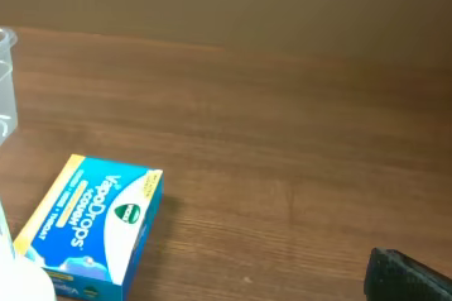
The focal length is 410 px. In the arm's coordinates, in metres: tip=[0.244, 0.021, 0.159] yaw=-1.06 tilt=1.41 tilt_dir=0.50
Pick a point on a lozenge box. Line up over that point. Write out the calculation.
Lozenge box: at (81, 237)
Spot straight below the gripper: below the picture
Gap right in the picture ~ -0.059 m
Gap up in the picture ~ 0.125 m
Picture right, in the arm's axes = (cos(yaw), sin(yaw)) = (cos(-1.06), sin(-1.06)) = (0.489, -0.872)
Picture up, in the arm's axes = (-sin(yaw), cos(yaw)) = (0.872, 0.489)
Move = gap right * picture right + gap up * picture up = -0.059 * (0.489, -0.872) + 0.125 * (0.872, 0.489) = (0.080, 0.113) m
New position = tip + move = (0.244, 0.021) + (0.080, 0.113) = (0.324, 0.134) m
Length of the move = sqrt(0.080**2 + 0.113**2) = 0.138 m
Lined up to begin with (within 0.02 m)? 0.138 >= 0.02, so no
